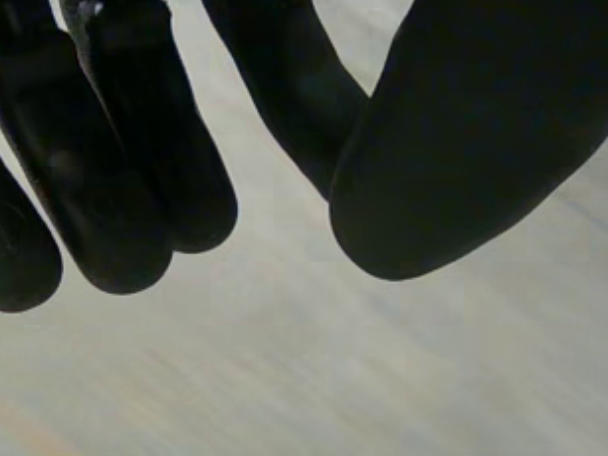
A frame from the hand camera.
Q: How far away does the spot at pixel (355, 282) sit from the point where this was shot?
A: 0.526 m
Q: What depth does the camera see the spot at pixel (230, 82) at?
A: 0.579 m
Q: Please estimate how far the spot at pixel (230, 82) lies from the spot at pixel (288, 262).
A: 0.144 m
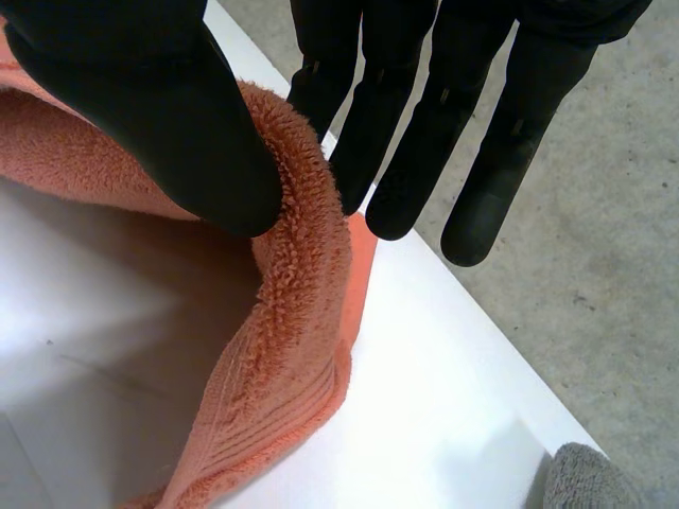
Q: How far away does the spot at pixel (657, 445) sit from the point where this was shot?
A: 0.514 m
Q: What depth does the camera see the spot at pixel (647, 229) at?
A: 0.490 m
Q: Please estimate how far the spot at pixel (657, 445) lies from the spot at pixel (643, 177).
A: 0.332 m
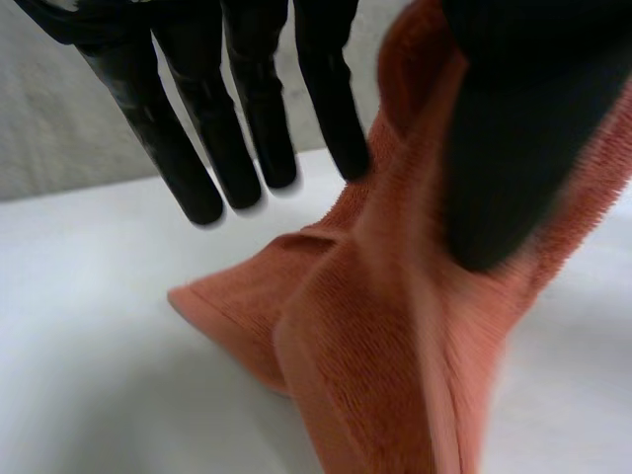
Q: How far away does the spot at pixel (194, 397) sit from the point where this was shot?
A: 0.243 m
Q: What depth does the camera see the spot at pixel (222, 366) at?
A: 0.262 m
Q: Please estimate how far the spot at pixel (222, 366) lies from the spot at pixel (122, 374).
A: 0.067 m
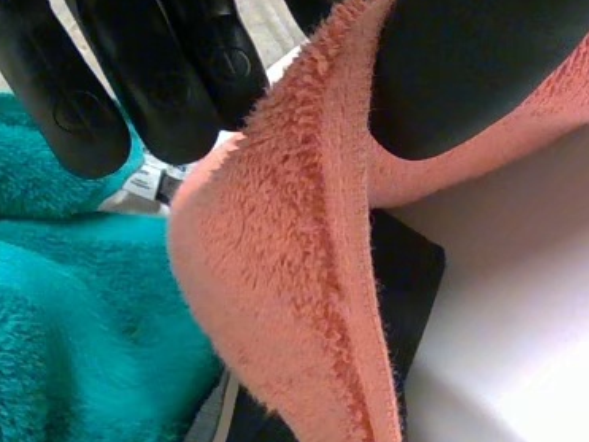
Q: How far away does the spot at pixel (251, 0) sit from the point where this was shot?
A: 0.598 m
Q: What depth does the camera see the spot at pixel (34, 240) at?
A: 0.234 m
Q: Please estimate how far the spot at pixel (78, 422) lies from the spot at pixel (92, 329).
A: 0.036 m
